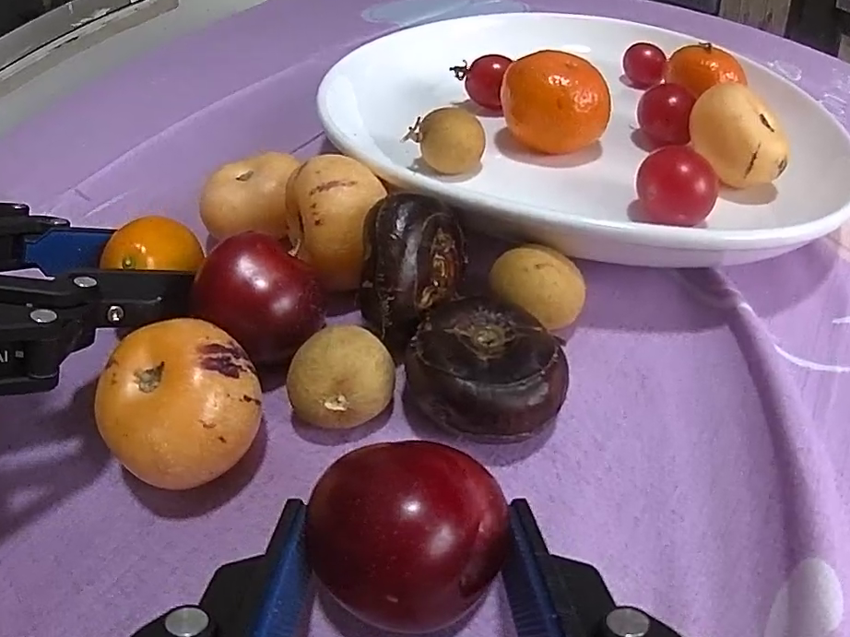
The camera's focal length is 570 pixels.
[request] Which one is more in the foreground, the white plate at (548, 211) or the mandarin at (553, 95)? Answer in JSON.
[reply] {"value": "white plate"}
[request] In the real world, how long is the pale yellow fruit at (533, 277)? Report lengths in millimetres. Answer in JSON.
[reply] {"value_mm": 29}
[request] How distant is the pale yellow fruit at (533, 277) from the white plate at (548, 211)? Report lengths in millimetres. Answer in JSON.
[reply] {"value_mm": 20}
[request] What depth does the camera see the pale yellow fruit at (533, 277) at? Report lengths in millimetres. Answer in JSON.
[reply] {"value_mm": 157}
